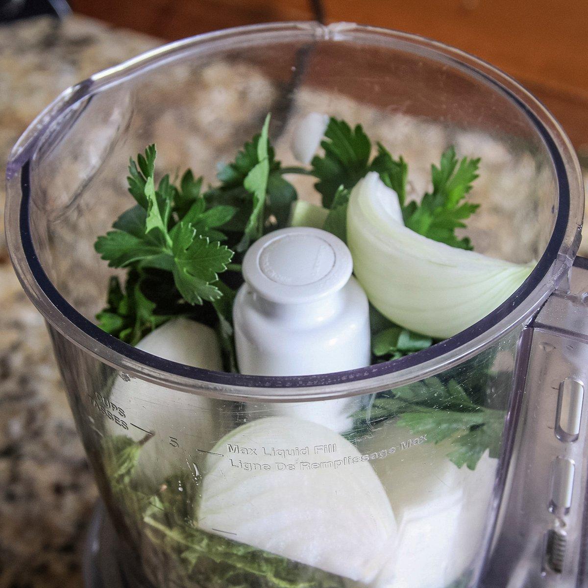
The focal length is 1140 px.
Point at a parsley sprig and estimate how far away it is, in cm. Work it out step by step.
Location: (394, 175)
Opposite edges: (314, 156), (474, 211)
Span in pixels = sqrt((474 - 314)**2 + (211 - 156)**2) = 169 px
True span ~ 5.9 cm
Depth = focal length * true span / span in pixels = 1140 * 5.9 / 169 = 39.8 cm
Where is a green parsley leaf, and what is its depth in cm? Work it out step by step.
Location: (165, 241)
Opposite edges: (133, 340), (153, 146)
Span in pixels = sqrt((153 - 133)**2 + (340 - 146)**2) = 195 px
True span ~ 6.1 cm
Depth = focal length * true span / span in pixels = 1140 * 6.1 / 195 = 35.7 cm
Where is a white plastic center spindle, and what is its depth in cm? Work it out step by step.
Location: (302, 317)
Opposite edges: (291, 229), (315, 421)
Span in pixels = sqrt((315 - 291)**2 + (421 - 229)**2) = 193 px
True span ~ 5.8 cm
Depth = focal length * true span / span in pixels = 1140 * 5.8 / 193 = 34.3 cm
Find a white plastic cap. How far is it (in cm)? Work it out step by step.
Location: (297, 265)
Opposite edges: (243, 269), (352, 261)
Span in pixels = sqrt((352 - 243)**2 + (269 - 261)**2) = 109 px
True span ~ 3.2 cm
Depth = focal length * true span / span in pixels = 1140 * 3.2 / 109 = 33.5 cm
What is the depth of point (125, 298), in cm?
38.3
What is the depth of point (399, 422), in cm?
31.2
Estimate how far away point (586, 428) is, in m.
0.339
